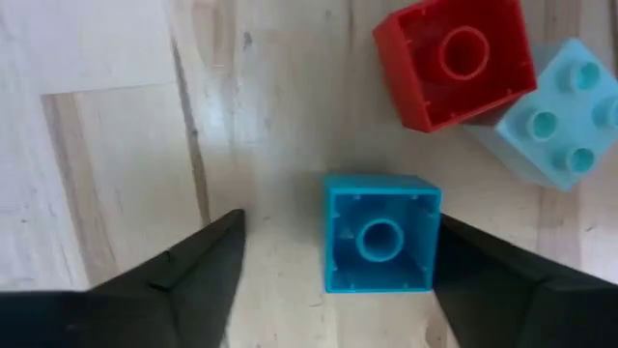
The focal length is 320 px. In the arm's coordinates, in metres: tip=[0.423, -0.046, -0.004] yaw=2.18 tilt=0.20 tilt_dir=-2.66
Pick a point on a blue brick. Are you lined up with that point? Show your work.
Blue brick: pixel (379, 235)
Where the gripper would land: (338, 226)
Offset right in the image ≈ 0.009 m
Offset up in the image ≈ 0.003 m
Image right, in the arm's axes = (cos(yaw), sin(yaw)) = (cos(2.18), sin(2.18)) = (-0.572, 0.820)
Image up, in the arm's axes = (-sin(yaw), cos(yaw)) = (-0.820, -0.572)
Move = offset right × image right + offset up × image up = 0.009 × (-0.572, 0.820) + 0.003 × (-0.820, -0.572) = (-0.008, 0.006) m
New position = tip + move = (0.423, -0.046) + (-0.008, 0.006) = (0.415, -0.040) m
Distance to move = √((-0.008)² + 0.006²) = 0.010 m
Lined up (within 0.02 m)? 0.010 < 0.02, so yes
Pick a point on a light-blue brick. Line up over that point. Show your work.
Light-blue brick: pixel (552, 116)
Where the gripper would land: (338, 226)
Offset right in the image ≈ 0.057 m
Offset up in the image ≈ 0.037 m
Image right, in the arm's axes = (cos(yaw), sin(yaw)) = (cos(2.18), sin(2.18)) = (-0.572, 0.820)
Image up, in the arm's axes = (-sin(yaw), cos(yaw)) = (-0.820, -0.572)
Move = offset right × image right + offset up × image up = 0.057 × (-0.572, 0.820) + 0.037 × (-0.820, -0.572) = (-0.063, 0.026) m
New position = tip + move = (0.423, -0.046) + (-0.063, 0.026) = (0.360, -0.020) m
Distance to move = √((-0.063)² + 0.026²) = 0.068 m
Lined up already (within 0.02 m)? 0.068 ≥ 0.02, so no
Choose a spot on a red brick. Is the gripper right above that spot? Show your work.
Red brick: pixel (454, 60)
Where the gripper would land: (338, 226)
Offset right in the image ≈ 0.029 m
Offset up in the image ≈ 0.052 m
Image right, in the arm's axes = (cos(yaw), sin(yaw)) = (cos(2.18), sin(2.18)) = (-0.572, 0.820)
Image up, in the arm's axes = (-sin(yaw), cos(yaw)) = (-0.820, -0.572)
Move = offset right × image right + offset up × image up = 0.029 × (-0.572, 0.820) + 0.052 × (-0.820, -0.572) = (-0.059, -0.006) m
New position = tip + move = (0.423, -0.046) + (-0.059, -0.006) = (0.364, -0.052) m
Distance to move = √((-0.059)² + (-0.006)²) = 0.059 m
Lined up (within 0.02 m)? 0.059 ≥ 0.02, so no
